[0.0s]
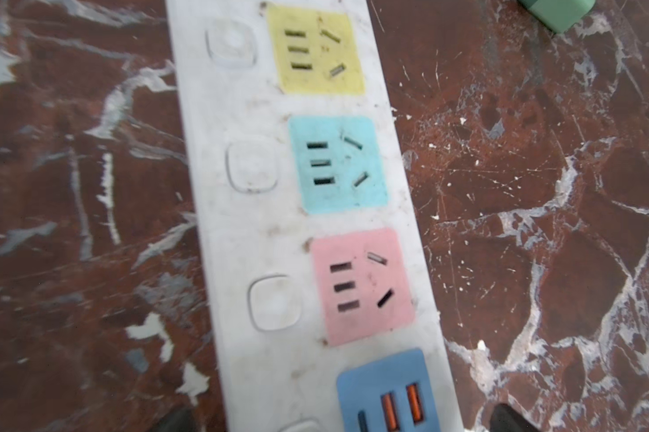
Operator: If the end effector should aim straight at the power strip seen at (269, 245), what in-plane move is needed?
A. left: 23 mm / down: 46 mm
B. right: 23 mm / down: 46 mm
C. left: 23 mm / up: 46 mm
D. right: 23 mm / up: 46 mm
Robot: C. left: 23 mm / up: 46 mm
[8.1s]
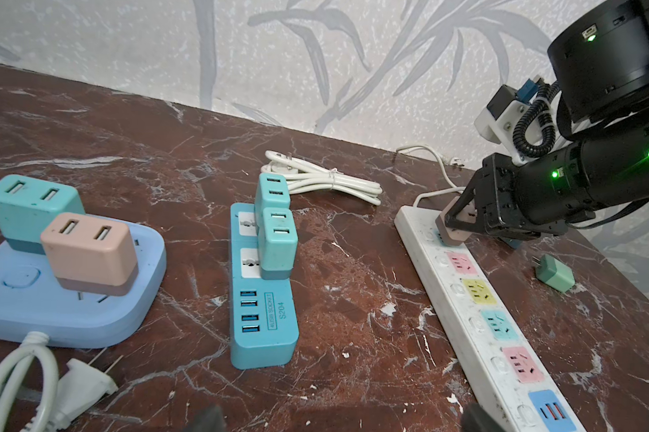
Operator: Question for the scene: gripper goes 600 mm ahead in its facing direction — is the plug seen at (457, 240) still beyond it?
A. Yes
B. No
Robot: B. No
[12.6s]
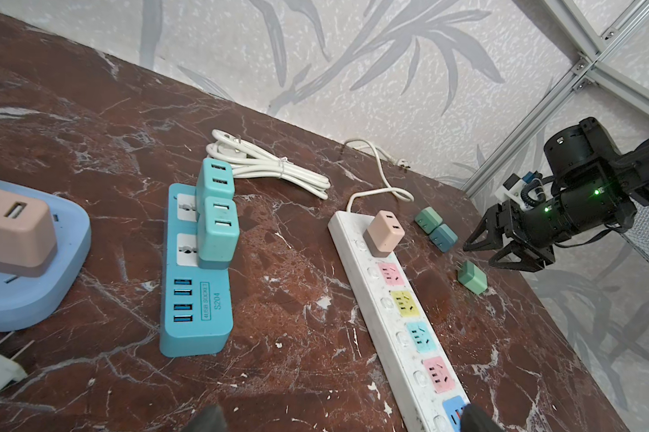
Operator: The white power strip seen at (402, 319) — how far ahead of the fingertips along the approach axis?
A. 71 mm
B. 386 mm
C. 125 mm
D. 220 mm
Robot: D. 220 mm
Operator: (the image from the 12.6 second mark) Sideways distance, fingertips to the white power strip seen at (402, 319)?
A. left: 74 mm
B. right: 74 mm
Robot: B. right: 74 mm
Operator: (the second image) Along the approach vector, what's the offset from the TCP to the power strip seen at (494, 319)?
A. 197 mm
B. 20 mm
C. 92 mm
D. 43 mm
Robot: A. 197 mm
